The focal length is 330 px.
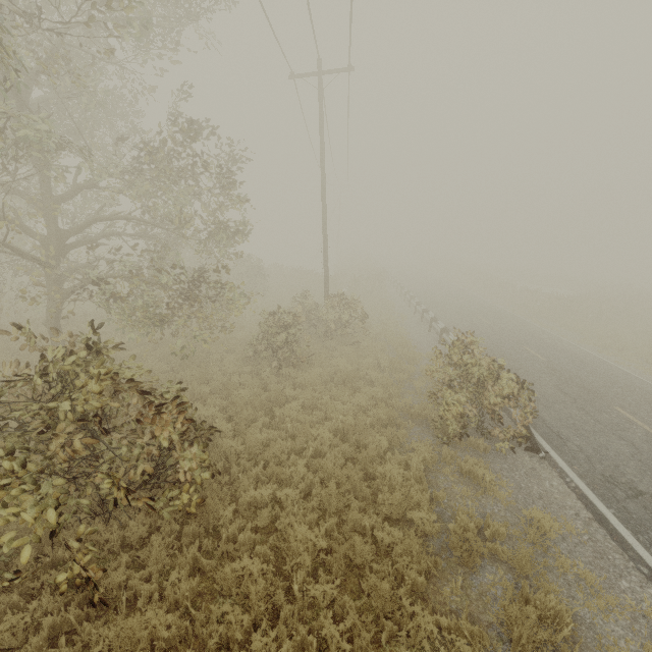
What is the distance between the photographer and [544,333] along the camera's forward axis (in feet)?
63.6

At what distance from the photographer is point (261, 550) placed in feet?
17.9

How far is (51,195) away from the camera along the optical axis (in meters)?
10.3

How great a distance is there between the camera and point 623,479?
7566mm

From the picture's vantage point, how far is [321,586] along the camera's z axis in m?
5.00

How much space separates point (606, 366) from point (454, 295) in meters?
14.9

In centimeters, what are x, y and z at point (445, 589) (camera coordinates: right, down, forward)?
(188, 413, 511)

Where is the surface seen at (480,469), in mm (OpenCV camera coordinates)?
(3425, 3176, 7234)

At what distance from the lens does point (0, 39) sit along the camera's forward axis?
472 centimetres

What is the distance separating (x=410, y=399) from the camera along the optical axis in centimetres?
994

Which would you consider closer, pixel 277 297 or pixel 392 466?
pixel 392 466

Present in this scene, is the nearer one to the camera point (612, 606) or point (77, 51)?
point (612, 606)

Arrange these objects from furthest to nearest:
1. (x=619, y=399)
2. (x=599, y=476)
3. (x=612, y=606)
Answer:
(x=619, y=399) > (x=599, y=476) > (x=612, y=606)

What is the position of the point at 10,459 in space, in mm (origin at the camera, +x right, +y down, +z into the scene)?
(-3684, 1565, 3809)

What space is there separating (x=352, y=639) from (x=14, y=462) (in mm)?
4955

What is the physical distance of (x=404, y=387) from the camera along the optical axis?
1175cm

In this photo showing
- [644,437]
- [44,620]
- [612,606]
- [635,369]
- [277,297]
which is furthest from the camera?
[277,297]

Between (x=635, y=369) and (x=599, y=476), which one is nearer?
(x=599, y=476)

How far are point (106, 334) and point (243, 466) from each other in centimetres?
1084

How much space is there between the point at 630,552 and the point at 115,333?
53.8ft
